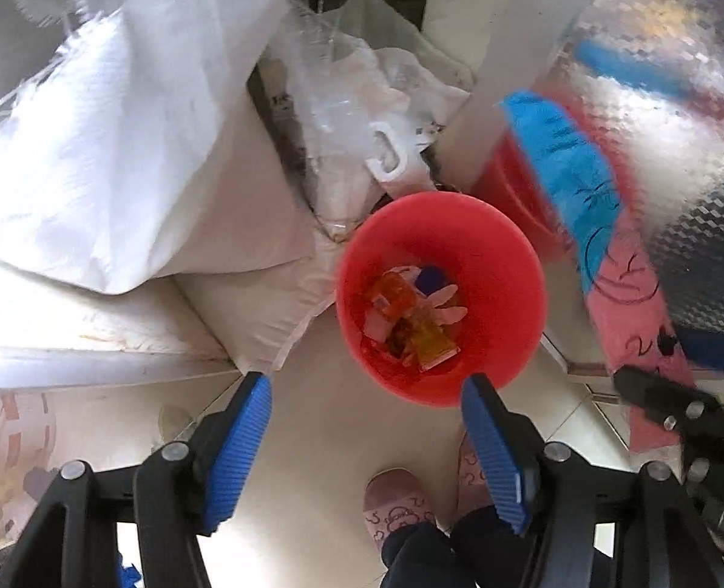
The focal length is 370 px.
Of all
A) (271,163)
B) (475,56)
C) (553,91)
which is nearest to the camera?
(553,91)

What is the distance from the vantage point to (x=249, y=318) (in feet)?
1.458

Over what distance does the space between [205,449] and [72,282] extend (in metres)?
0.164

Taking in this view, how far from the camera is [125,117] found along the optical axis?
12.4cm

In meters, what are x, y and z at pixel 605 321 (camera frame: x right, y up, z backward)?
(0.106, -0.013, -0.137)

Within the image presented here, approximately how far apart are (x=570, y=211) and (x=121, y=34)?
0.212 meters

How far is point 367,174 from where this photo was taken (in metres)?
0.393

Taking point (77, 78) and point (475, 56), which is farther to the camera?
point (475, 56)

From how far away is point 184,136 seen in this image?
150 millimetres

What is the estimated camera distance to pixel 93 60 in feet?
0.293

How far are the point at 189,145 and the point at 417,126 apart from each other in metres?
0.277

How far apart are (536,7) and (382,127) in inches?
8.00

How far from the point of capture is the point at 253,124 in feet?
0.863

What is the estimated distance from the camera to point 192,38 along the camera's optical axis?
103 mm

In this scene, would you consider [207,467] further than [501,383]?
No

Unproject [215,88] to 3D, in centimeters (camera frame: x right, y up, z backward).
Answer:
(-6.2, 8.6, -13.1)

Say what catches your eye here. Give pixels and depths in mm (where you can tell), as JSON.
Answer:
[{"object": "patterned metal panel", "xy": [723, 116]}, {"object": "red bucket", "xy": [504, 262], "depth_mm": 420}]

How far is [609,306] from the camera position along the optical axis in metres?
0.137
